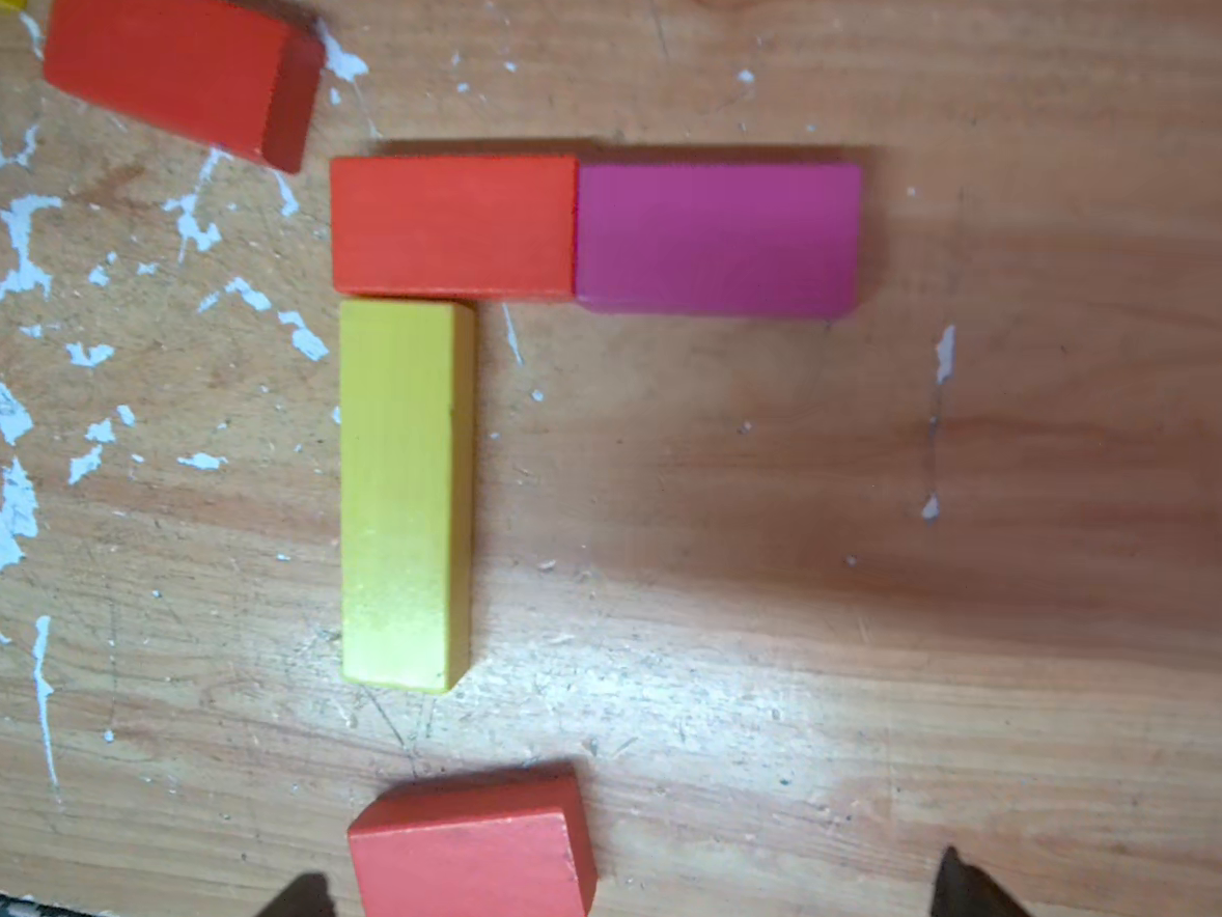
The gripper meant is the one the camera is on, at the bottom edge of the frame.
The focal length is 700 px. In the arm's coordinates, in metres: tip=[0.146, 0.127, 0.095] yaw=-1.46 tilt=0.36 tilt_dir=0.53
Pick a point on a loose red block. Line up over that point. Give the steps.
Loose red block: at (468, 860)
Where the gripper would land: (693, 678)
Offset right in the picture ≈ -0.056 m
Offset up in the picture ≈ -0.043 m
Picture right, in the arm's axes = (cos(yaw), sin(yaw)) = (cos(-1.46), sin(-1.46)) = (0.111, -0.994)
Picture up, in the arm's axes = (-sin(yaw), cos(yaw)) = (0.994, 0.111)
Move = offset right × picture right + offset up × picture up = -0.056 × (0.111, -0.994) + (-0.043) × (0.994, 0.111) = (-0.049, 0.051) m
New position = tip + move = (0.146, 0.127) + (-0.049, 0.051) = (0.097, 0.178) m
Distance to move = √((-0.049)² + 0.051²) = 0.071 m
Already lined up (within 0.02 m)? 0.071 ≥ 0.02, so no
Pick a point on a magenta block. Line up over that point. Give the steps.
Magenta block: at (717, 238)
Where the gripper would land: (693, 678)
Offset right in the picture ≈ 0.005 m
Offset up in the picture ≈ 0.098 m
Picture right, in the arm's axes = (cos(yaw), sin(yaw)) = (cos(-1.46), sin(-1.46)) = (0.111, -0.994)
Picture up, in the arm's axes = (-sin(yaw), cos(yaw)) = (0.994, 0.111)
Move = offset right × picture right + offset up × picture up = 0.005 × (0.111, -0.994) + 0.098 × (0.994, 0.111) = (0.098, 0.006) m
New position = tip + move = (0.146, 0.127) + (0.098, 0.006) = (0.244, 0.133) m
Distance to move = √(0.098² + 0.006²) = 0.098 m
Already lined up (within 0.02 m)? 0.098 ≥ 0.02, so no
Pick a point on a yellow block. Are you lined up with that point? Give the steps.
Yellow block: at (406, 492)
Where the gripper would land: (693, 678)
Offset right in the picture ≈ -0.068 m
Offset up in the picture ≈ 0.045 m
Picture right, in the arm's axes = (cos(yaw), sin(yaw)) = (cos(-1.46), sin(-1.46)) = (0.111, -0.994)
Picture up, in the arm's axes = (-sin(yaw), cos(yaw)) = (0.994, 0.111)
Move = offset right × picture right + offset up × picture up = -0.068 × (0.111, -0.994) + 0.045 × (0.994, 0.111) = (0.037, 0.073) m
New position = tip + move = (0.146, 0.127) + (0.037, 0.073) = (0.183, 0.200) m
Distance to move = √(0.037² + 0.073²) = 0.082 m
Lined up (within 0.02 m)? 0.082 ≥ 0.02, so no
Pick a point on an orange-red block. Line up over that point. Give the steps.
Orange-red block: at (452, 227)
Where the gripper would land: (693, 678)
Offset right in the picture ≈ -0.054 m
Offset up in the picture ≈ 0.102 m
Picture right, in the arm's axes = (cos(yaw), sin(yaw)) = (cos(-1.46), sin(-1.46)) = (0.111, -0.994)
Picture up, in the arm's axes = (-sin(yaw), cos(yaw)) = (0.994, 0.111)
Move = offset right × picture right + offset up × picture up = -0.054 × (0.111, -0.994) + 0.102 × (0.994, 0.111) = (0.095, 0.065) m
New position = tip + move = (0.146, 0.127) + (0.095, 0.065) = (0.241, 0.192) m
Distance to move = √(0.095² + 0.065²) = 0.115 m
Already lined up (within 0.02 m)? 0.115 ≥ 0.02, so no
